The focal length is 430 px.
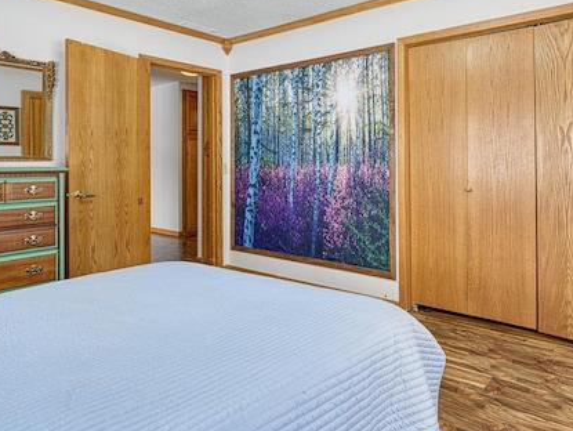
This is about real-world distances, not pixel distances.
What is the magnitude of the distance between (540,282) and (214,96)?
3724 millimetres

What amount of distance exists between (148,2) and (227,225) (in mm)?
2389

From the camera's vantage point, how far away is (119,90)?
376cm

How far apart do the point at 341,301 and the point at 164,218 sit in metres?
6.31

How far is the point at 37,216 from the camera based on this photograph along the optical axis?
3.27 meters

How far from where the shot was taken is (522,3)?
106 inches

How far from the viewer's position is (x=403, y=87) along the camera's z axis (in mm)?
3370

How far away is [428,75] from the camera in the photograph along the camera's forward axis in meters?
3.25

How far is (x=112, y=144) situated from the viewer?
376 cm

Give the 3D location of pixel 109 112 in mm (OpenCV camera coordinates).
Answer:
(-1450, -868, 3719)

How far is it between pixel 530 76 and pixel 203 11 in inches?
112

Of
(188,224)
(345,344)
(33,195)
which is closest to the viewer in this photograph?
(345,344)

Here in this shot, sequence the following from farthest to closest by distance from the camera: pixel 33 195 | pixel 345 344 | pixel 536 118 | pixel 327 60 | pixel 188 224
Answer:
1. pixel 188 224
2. pixel 327 60
3. pixel 33 195
4. pixel 536 118
5. pixel 345 344

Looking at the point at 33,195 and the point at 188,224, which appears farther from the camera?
the point at 188,224

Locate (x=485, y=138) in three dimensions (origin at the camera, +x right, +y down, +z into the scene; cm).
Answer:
(145, -56, 297)

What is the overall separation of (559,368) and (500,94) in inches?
70.8

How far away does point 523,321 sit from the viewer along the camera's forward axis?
290cm

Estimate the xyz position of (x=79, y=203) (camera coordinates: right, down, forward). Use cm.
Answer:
(-159, -11, 356)

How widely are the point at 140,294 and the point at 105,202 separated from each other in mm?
2232

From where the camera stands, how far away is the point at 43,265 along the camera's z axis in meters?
3.31

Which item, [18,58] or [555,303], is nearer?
[555,303]

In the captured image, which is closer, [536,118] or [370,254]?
[536,118]

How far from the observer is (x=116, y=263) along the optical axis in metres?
3.82
